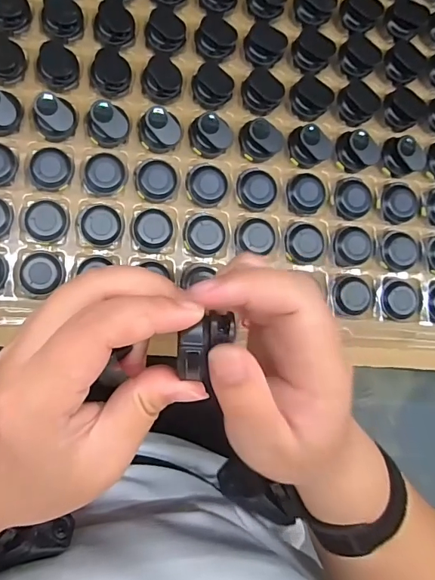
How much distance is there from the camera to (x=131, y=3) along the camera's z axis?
0.283m

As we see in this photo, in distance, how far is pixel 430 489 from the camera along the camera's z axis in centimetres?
126.8

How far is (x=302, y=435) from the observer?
0.631 feet

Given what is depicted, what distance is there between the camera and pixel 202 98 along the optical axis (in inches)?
11.87

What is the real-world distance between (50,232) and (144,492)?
0.219 m

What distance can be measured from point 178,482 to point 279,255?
0.204 meters

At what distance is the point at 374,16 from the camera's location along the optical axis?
1.086ft

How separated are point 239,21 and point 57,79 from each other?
5.66 inches

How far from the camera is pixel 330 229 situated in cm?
33.1

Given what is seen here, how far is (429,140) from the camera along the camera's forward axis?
357 millimetres

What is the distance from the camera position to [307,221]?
1.085ft

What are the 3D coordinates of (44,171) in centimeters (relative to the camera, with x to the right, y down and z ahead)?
(-12.0, -8.3, 26.5)

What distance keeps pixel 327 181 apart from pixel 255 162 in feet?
0.182

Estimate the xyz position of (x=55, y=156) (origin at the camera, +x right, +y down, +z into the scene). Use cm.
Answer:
(-11.4, -9.4, 26.8)

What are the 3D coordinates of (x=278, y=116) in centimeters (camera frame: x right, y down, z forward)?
(4.0, -13.4, 31.9)

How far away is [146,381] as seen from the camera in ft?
0.571
